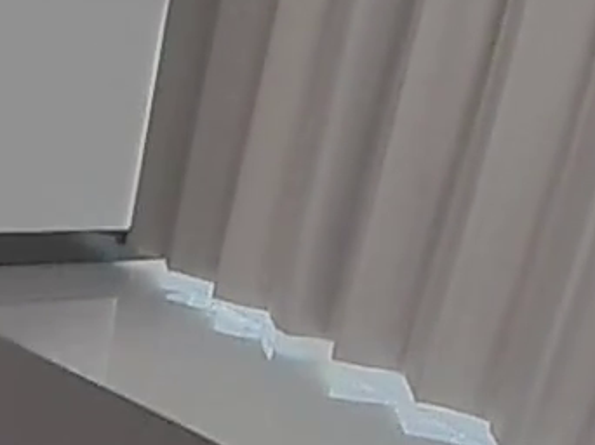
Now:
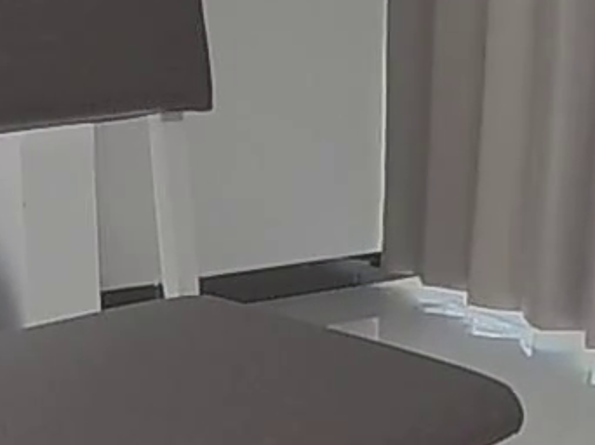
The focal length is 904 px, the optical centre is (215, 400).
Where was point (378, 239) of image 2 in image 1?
[128, 215]
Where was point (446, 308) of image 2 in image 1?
[189, 298]
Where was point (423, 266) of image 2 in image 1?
[171, 249]
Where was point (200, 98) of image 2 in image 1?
out of view
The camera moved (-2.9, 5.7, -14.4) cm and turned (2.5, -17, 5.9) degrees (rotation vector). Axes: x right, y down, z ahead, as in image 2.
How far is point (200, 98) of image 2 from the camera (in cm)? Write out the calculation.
Match in image 1: out of view, so can't triangulate
Estimated depth ~ 77.9 cm
